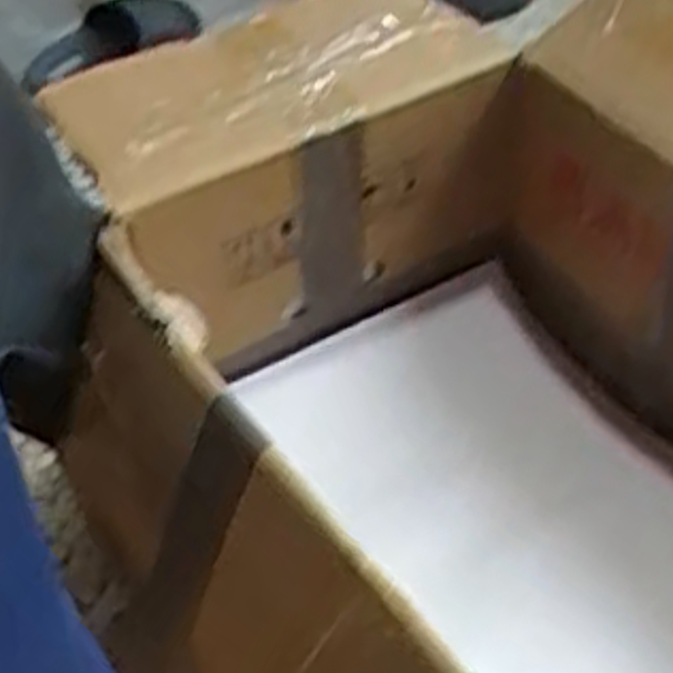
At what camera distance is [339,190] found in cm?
84.0

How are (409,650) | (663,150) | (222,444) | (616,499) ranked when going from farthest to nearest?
(616,499) → (663,150) → (222,444) → (409,650)

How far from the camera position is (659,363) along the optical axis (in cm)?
81.6

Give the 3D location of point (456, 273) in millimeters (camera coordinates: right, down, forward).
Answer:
(89, -46, 932)

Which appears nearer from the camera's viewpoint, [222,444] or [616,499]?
[222,444]

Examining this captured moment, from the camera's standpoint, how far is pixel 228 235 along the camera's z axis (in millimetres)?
802

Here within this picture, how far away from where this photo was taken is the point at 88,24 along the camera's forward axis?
4.452 ft

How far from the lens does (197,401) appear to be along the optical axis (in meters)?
0.655

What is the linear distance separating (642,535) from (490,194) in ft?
0.844

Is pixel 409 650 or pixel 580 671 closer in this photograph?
pixel 409 650

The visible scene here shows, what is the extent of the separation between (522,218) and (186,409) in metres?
0.318

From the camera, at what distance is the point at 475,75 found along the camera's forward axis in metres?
0.837

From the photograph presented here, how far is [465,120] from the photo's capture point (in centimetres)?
86.6

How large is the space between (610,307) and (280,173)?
23.8cm

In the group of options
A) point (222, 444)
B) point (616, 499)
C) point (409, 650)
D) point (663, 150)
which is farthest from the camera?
point (616, 499)

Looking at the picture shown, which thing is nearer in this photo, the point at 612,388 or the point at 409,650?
the point at 409,650

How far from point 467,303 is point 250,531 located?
14.14 inches

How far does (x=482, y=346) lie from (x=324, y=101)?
9.69 inches

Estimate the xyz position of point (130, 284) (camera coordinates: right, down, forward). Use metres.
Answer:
(-0.114, -0.029, 0.703)

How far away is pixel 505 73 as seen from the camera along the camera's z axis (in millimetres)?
813

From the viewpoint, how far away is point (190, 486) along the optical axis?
2.144 ft

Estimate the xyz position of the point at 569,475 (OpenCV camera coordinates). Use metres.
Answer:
(0.162, 0.097, 0.863)

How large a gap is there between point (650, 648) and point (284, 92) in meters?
0.427
